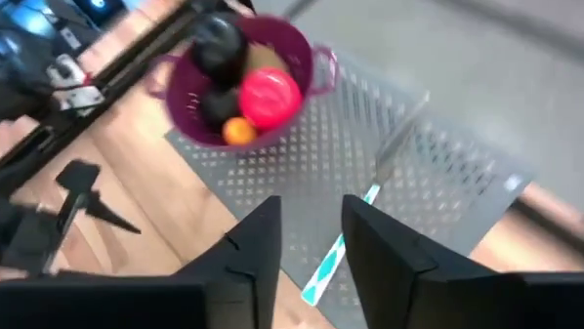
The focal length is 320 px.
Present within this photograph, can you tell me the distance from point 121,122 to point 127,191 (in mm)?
149

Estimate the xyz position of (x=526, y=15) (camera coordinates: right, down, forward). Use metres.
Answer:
(1.096, -0.697, 1.470)

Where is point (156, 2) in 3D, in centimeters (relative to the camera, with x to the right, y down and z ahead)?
(-30.0, -35.9, 68.8)

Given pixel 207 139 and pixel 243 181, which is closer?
pixel 207 139

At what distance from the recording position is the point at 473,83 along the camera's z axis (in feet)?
4.573

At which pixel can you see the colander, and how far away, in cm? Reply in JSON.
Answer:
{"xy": [310, 72], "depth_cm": 29.4}

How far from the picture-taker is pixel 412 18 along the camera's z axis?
159.8 cm

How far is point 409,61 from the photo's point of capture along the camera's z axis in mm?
1505

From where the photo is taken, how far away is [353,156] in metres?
0.323

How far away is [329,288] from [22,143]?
664mm

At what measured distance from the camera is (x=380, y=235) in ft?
0.248

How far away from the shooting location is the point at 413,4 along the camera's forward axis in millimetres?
1631

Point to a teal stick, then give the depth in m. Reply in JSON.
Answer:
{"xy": [331, 260], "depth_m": 0.290}

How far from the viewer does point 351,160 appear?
32.2 cm

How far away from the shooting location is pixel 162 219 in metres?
0.498

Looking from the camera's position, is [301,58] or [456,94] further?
[456,94]

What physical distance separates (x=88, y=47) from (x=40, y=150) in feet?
0.828

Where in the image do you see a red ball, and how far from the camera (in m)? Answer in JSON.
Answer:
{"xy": [269, 96], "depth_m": 0.273}

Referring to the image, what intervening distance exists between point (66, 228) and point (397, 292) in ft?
1.336

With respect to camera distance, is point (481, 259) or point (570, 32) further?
point (570, 32)
